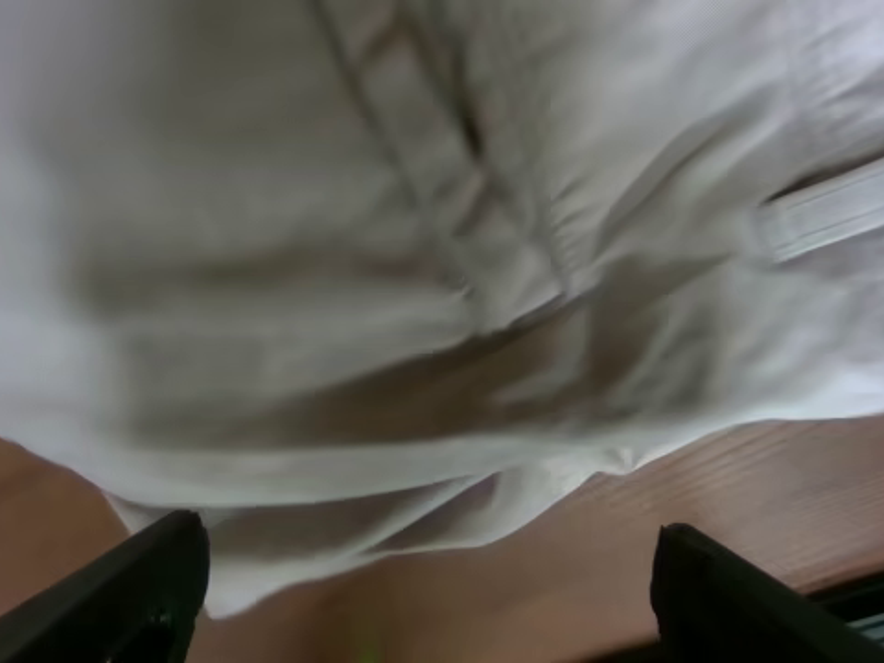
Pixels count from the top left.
What left-right and up-down translation of the end effector aligns it with the cloth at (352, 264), leaving depth alone? No need to be exact. left by 25 millimeters and up by 11 millimeters
remaining TCP advance to the cloth? No need to be exact. 103 millimeters
